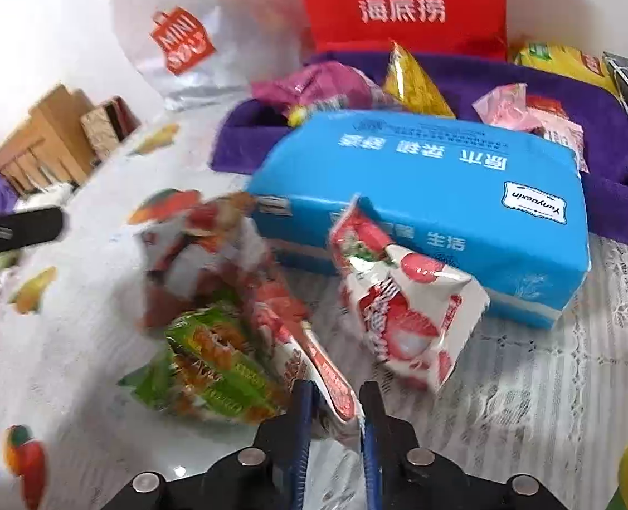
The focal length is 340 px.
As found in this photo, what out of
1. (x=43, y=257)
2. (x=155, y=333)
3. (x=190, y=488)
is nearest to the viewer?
(x=190, y=488)

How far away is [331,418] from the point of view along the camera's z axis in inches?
4.11

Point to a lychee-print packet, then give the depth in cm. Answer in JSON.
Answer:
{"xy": [400, 309], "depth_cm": 12.0}

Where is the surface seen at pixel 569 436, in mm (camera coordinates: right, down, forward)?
(106, 72, 98)

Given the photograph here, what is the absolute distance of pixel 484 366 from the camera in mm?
131

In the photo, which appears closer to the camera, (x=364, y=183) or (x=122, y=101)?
(x=364, y=183)

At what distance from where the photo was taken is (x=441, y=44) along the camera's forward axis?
30.6 cm

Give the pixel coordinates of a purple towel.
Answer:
(608, 108)

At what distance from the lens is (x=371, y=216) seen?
0.436ft

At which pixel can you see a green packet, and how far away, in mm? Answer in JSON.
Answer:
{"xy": [212, 364], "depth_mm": 114}

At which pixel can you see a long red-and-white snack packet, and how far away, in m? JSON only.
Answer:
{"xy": [323, 371], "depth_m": 0.111}

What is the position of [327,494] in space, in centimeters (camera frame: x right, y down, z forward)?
(0.4, 9.1, 10.8)

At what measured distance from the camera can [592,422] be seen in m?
0.098

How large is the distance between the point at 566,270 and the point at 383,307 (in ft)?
0.230

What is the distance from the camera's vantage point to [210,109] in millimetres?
421

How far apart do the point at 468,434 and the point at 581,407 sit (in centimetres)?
5.6

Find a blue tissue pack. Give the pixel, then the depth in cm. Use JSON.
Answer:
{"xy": [434, 191], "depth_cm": 12.7}

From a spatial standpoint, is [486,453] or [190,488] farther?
[486,453]

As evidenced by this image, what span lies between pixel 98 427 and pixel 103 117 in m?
0.795

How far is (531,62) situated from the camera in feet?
0.899

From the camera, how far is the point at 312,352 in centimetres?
11.6

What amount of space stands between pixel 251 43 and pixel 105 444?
427 mm
